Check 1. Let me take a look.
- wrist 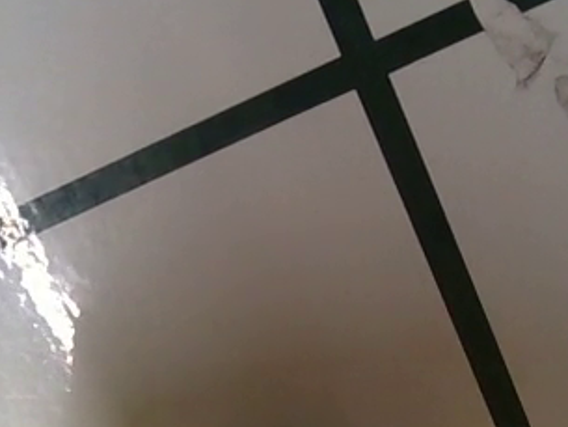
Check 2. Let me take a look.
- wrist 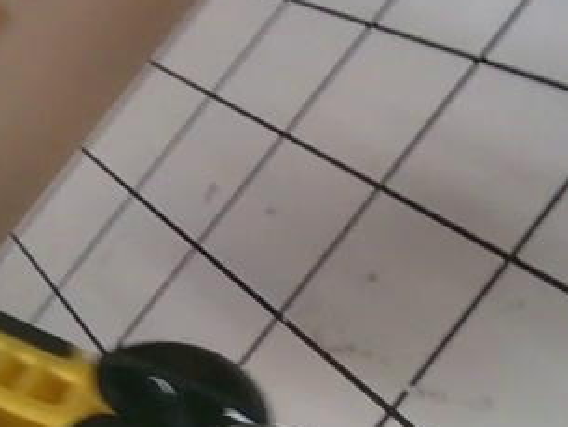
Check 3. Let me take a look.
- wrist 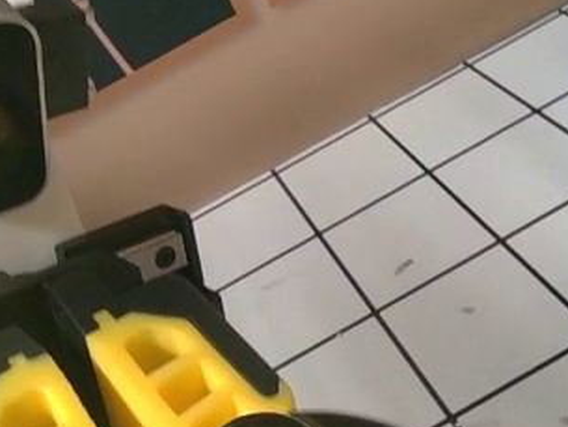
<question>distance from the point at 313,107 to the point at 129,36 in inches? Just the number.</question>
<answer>7.6</answer>
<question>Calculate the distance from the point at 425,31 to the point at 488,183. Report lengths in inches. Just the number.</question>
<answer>9.5</answer>
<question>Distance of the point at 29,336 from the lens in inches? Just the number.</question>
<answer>5.5</answer>
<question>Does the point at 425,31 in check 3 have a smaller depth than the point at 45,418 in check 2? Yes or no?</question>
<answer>No.</answer>
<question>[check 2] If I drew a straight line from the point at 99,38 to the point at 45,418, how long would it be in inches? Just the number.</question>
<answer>23.4</answer>
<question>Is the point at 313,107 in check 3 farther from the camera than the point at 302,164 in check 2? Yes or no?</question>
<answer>Yes.</answer>
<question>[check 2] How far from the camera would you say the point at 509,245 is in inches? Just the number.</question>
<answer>15.3</answer>
